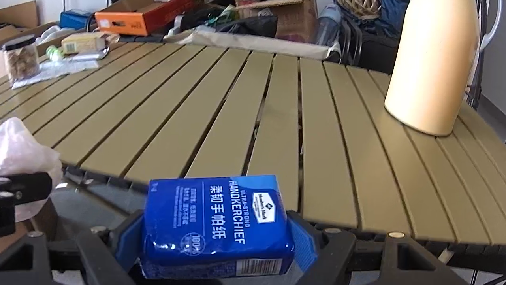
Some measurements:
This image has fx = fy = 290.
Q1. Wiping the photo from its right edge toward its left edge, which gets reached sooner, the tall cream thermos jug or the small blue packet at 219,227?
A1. the tall cream thermos jug

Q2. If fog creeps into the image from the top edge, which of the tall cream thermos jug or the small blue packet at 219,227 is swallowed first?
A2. the tall cream thermos jug

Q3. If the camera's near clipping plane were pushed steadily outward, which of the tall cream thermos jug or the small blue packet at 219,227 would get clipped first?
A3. the small blue packet

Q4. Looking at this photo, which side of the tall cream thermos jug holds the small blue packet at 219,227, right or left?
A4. left

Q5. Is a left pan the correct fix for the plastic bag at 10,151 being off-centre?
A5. yes

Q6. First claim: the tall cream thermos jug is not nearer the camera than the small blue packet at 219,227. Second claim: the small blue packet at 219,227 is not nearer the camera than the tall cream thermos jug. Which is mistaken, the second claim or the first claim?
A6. the second claim

